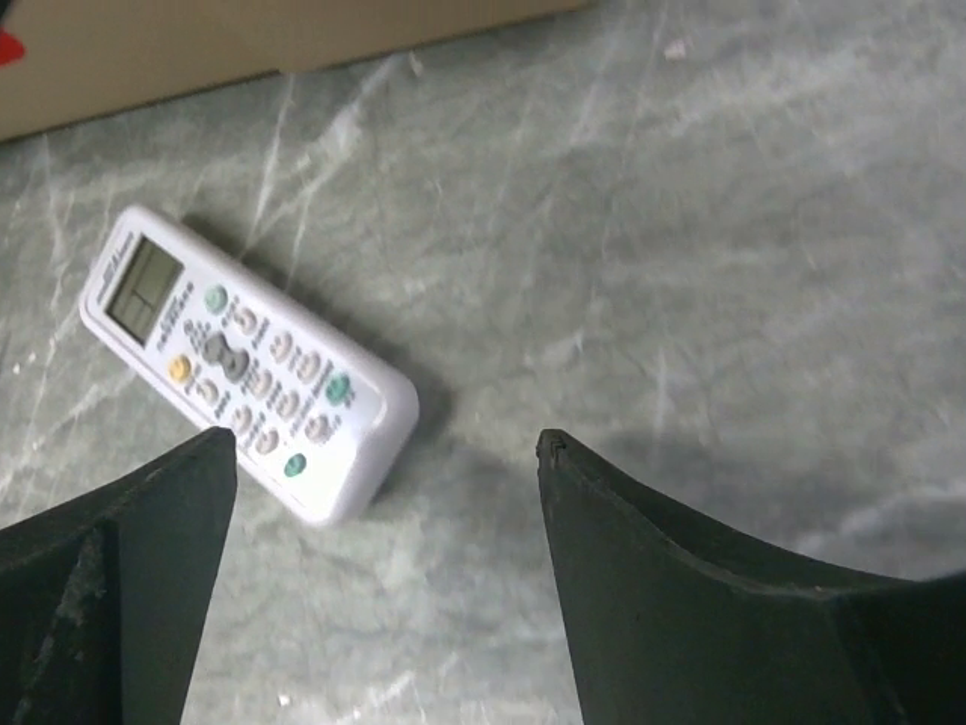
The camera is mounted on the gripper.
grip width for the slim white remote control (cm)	5
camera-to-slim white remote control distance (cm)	20
